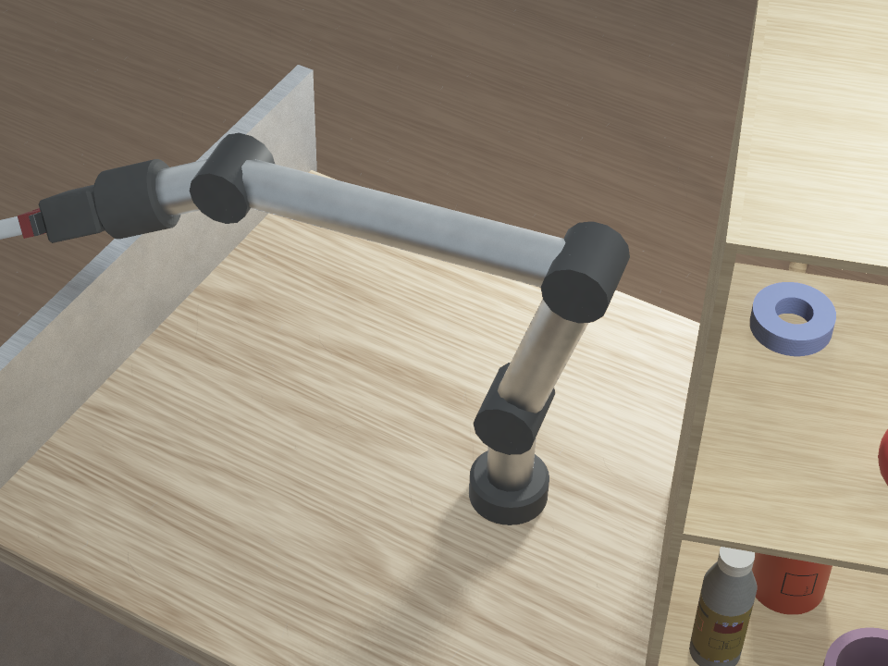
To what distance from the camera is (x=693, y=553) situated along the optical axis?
5.487 feet

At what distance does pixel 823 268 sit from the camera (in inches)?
114.19

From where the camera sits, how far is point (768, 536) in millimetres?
1317

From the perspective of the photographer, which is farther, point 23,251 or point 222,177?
point 23,251

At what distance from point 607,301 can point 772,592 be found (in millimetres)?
346

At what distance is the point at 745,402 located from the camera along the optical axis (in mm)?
1411

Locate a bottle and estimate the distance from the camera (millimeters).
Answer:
(723, 610), 1513 millimeters

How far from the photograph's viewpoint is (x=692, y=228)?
296.3 centimetres

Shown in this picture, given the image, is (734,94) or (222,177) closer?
(222,177)

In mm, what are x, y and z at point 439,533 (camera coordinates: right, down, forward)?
(-4, 193, 1693)

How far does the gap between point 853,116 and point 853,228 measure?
11.6 centimetres

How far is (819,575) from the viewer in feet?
5.19

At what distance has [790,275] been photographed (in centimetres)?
151.8

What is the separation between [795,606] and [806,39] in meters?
0.58

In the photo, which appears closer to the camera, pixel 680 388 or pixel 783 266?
pixel 680 388

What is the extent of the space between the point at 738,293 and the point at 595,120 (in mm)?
1699

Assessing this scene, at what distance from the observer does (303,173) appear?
161.2 centimetres

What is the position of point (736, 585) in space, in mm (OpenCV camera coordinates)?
(250, 216, 1499)
